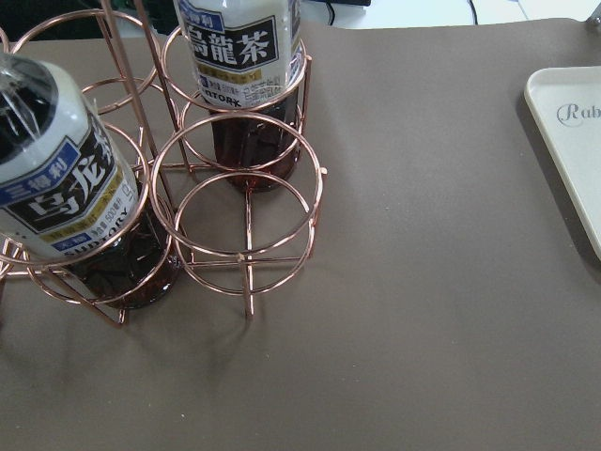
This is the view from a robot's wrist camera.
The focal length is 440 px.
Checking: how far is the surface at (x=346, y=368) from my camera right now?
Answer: 0.296 m
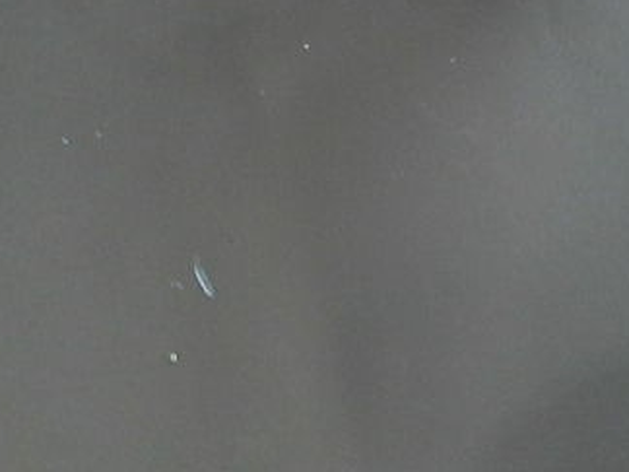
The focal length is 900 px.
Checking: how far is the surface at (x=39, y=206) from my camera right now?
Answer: 0.234 m
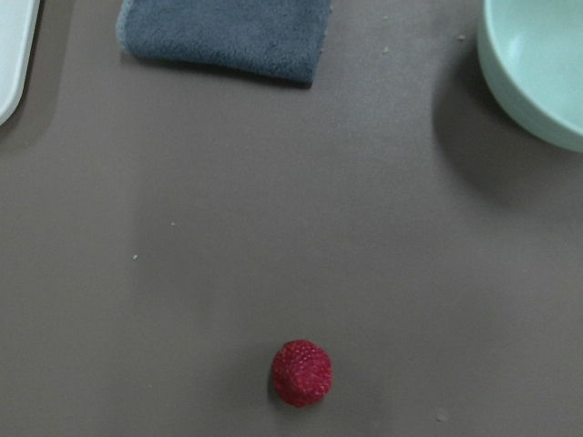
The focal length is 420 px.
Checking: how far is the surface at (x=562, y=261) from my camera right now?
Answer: 0.233 m
